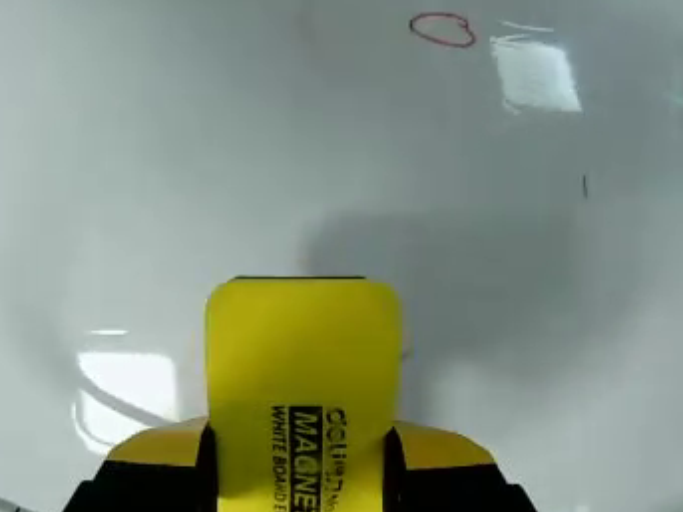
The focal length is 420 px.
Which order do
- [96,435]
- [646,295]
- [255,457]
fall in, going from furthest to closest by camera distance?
[646,295], [96,435], [255,457]

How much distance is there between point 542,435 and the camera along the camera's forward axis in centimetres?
17.5

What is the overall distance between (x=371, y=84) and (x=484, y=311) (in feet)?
0.376

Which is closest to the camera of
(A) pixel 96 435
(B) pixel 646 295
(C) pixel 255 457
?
(C) pixel 255 457

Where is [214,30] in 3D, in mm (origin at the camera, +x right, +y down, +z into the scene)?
(-61, -112, 180)

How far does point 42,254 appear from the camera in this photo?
0.164 metres

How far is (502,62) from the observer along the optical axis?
189 millimetres

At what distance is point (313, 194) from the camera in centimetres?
17.6

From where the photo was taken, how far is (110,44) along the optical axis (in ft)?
0.577

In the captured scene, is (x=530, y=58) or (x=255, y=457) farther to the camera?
(x=530, y=58)

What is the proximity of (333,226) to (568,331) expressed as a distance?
0.124 metres

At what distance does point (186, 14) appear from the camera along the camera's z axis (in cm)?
18.0

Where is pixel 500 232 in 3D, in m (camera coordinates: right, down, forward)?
(0.072, -0.010, 0.181)

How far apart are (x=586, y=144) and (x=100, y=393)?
0.882ft

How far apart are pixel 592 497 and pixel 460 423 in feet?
0.347

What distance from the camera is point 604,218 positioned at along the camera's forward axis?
0.186 meters

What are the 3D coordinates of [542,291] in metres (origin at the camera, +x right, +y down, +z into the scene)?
(0.094, 0.017, 0.180)

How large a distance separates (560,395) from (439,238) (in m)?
0.100

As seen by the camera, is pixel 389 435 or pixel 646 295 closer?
pixel 389 435

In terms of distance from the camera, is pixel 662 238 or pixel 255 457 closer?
pixel 255 457

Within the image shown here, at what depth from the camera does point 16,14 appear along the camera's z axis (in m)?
0.173

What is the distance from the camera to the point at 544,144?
187 millimetres
